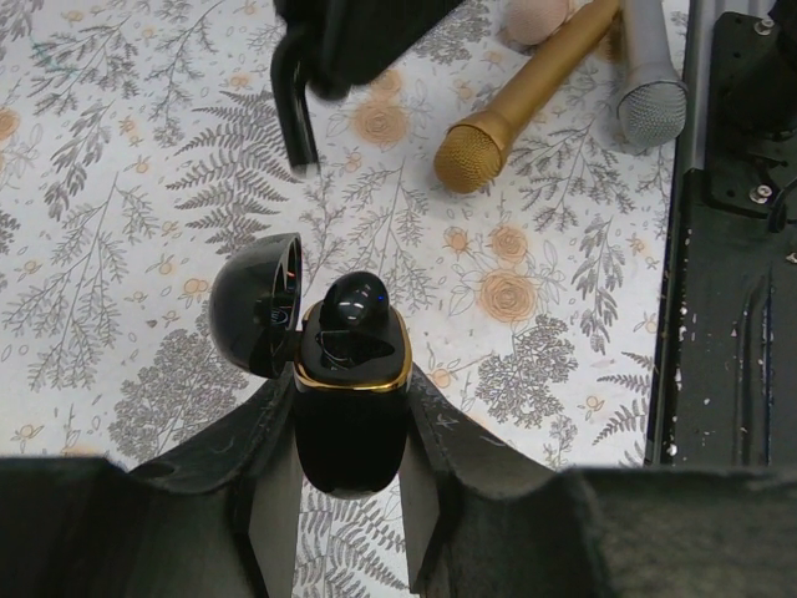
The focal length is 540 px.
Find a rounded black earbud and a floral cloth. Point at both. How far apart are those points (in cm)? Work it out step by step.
Rounded black earbud: pixel (354, 310), depth ~ 11.8 cm
Floral cloth: pixel (60, 173), depth ~ 40.5 cm
Gap in the image plane ~ 24.8 cm
Depth gap = 40.5 - 11.8 = 28.7 cm
Straight-line distance = sqrt(gap in the image plane**2 + depth gap**2) = sqrt(24.8**2 + 28.7**2) = 37.9 cm
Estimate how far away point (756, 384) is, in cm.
36.3
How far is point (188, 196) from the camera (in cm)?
40.2
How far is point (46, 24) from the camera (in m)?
0.46
